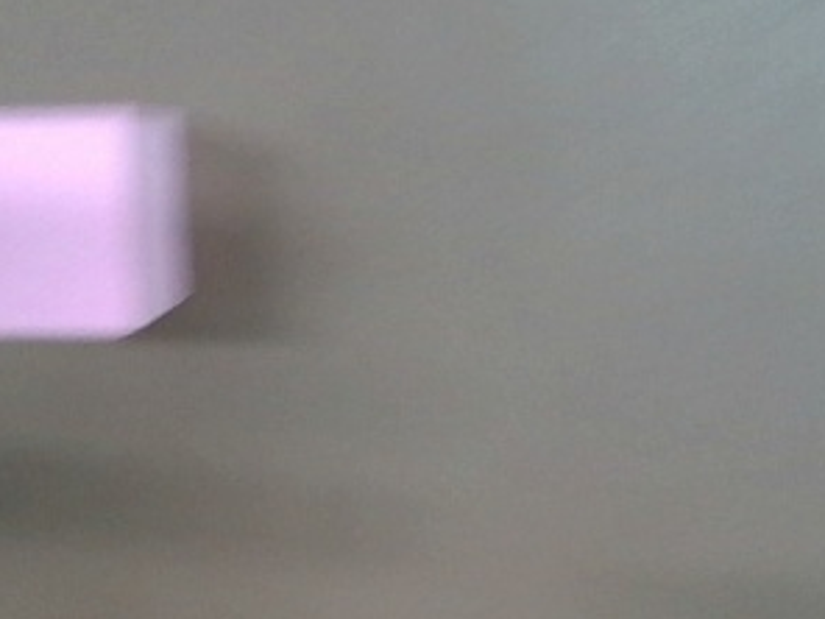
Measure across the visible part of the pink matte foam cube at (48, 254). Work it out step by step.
True size ≈ 5.7 cm
Edge pixels: (45, 108), (50, 337)
Apparent size = √((50 - 45)² + (337 - 108)²) = 229 px
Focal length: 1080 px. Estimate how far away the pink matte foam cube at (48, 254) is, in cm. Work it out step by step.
Distance from the camera = focal length × true size / apparent size = 1080 × 5.7 / 229 = 26.9 cm
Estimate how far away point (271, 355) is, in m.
0.354
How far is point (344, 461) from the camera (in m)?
0.362
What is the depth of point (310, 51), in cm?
32.7
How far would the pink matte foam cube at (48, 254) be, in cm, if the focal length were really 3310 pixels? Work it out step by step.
Distance from the camera = focal length × true size / apparent size = 3310 × 5.7 / 229 = 82.4 cm
